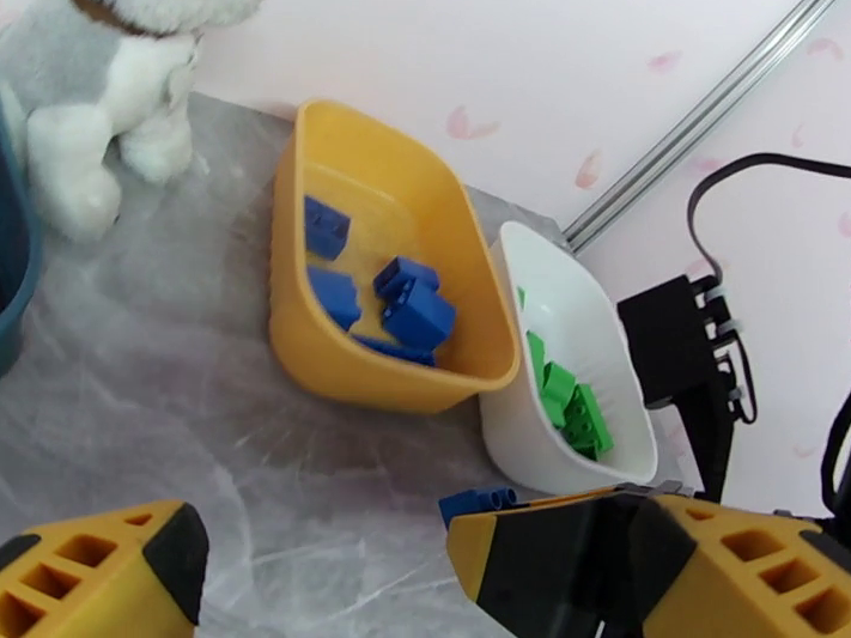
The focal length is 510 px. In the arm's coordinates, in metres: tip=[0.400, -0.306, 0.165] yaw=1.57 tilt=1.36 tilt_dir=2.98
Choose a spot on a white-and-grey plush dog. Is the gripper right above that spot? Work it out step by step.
White-and-grey plush dog: at (95, 65)
Spot straight below the gripper: (213, 601)
Offset right in the image ≈ -0.157 m
Offset up in the image ≈ 0.174 m
Image right, in the arm's axes = (cos(yaw), sin(yaw)) = (cos(1.57), sin(1.57)) = (0.001, 1.000)
Image up, in the arm's axes = (-sin(yaw), cos(yaw)) = (-1.000, 0.001)
Move = offset right · image right + offset up · image up = -0.157 · (0.001, 1.000) + 0.174 · (-1.000, 0.001) = (-0.174, -0.157) m
New position = tip + move = (0.400, -0.306) + (-0.174, -0.157) = (0.226, -0.463) m
Distance to move = √((-0.174)² + (-0.157)²) = 0.234 m
Lined up (within 0.02 m)? 0.234 ≥ 0.02, so no
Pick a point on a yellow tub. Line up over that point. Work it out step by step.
Yellow tub: at (407, 204)
Spot straight below the gripper: (213, 601)
Offset right in the image ≈ 0.086 m
Offset up in the image ≈ 0.355 m
Image right, in the arm's axes = (cos(yaw), sin(yaw)) = (cos(1.57), sin(1.57)) = (0.001, 1.000)
Image up, in the arm's axes = (-sin(yaw), cos(yaw)) = (-1.000, 0.001)
Move = offset right · image right + offset up · image up = 0.086 · (0.001, 1.000) + 0.355 · (-1.000, 0.001) = (-0.355, 0.086) m
New position = tip + move = (0.400, -0.306) + (-0.355, 0.086) = (0.045, -0.220) m
Distance to move = √((-0.355)² + 0.086²) = 0.365 m
Lined up to begin with (within 0.02 m)? 0.365 ≥ 0.02, so no
